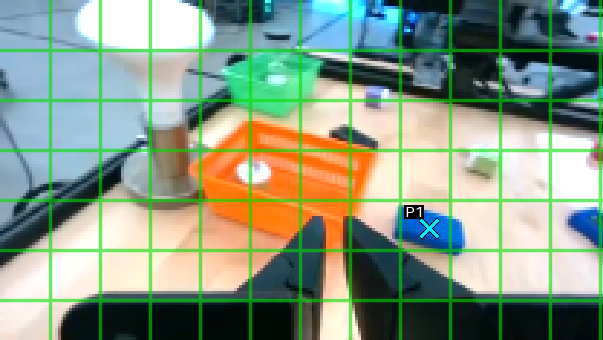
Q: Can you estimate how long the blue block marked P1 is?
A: Somewhere around 0.063 metres.
